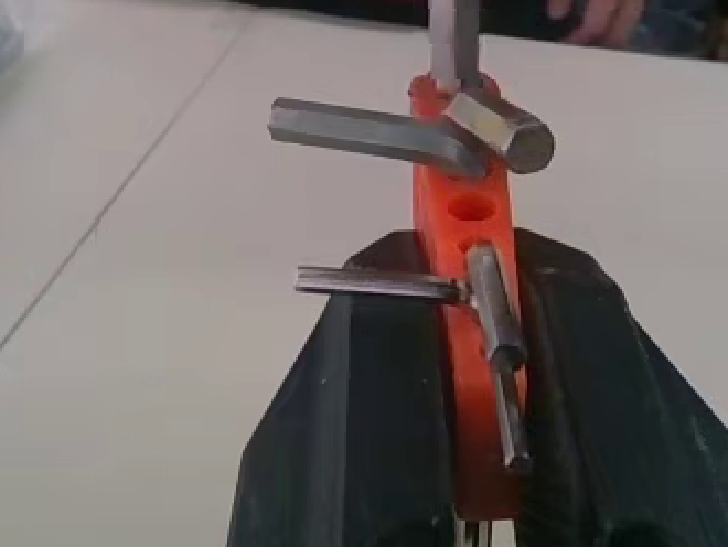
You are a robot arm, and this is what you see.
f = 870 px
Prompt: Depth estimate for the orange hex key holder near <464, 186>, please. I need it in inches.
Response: The orange hex key holder near <464, 186> sits about 3.3 in away.

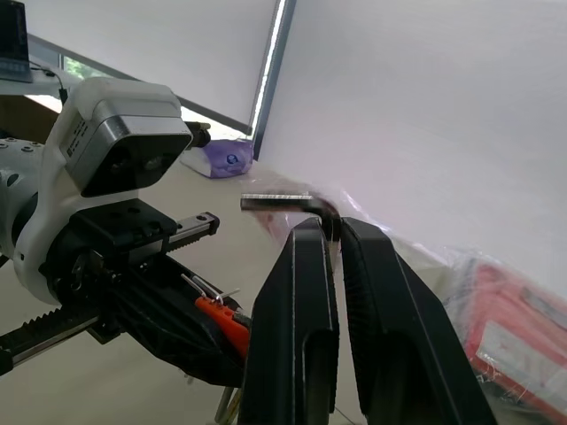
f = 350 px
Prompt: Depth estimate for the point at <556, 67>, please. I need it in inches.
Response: The point at <556, 67> sits about 22.3 in away.

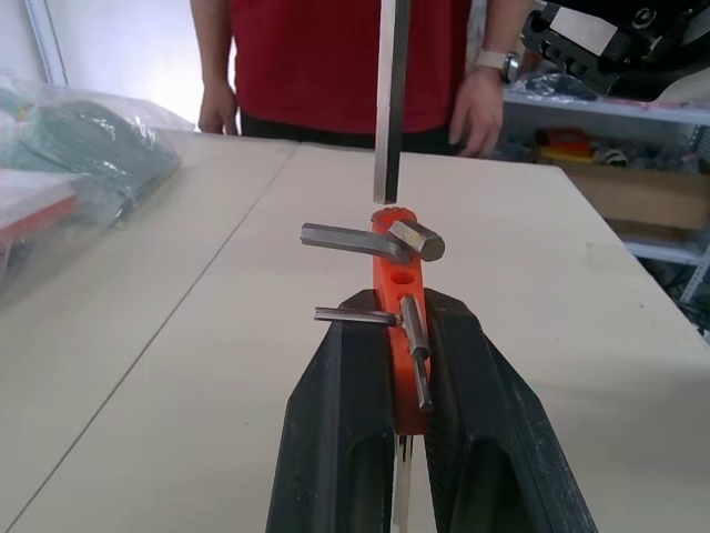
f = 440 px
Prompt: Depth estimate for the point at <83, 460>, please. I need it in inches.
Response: The point at <83, 460> sits about 8.0 in away.

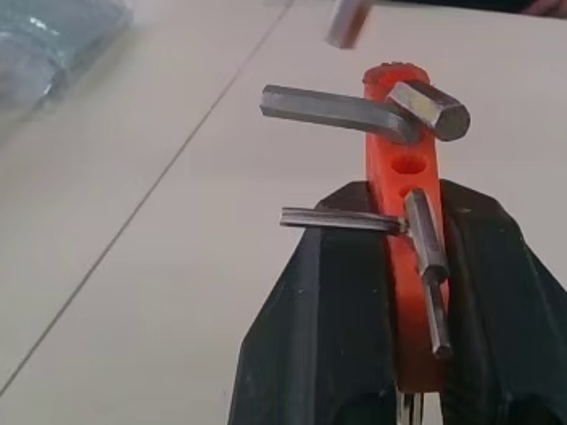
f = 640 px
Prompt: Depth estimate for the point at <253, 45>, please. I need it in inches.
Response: The point at <253, 45> sits about 20.0 in away.

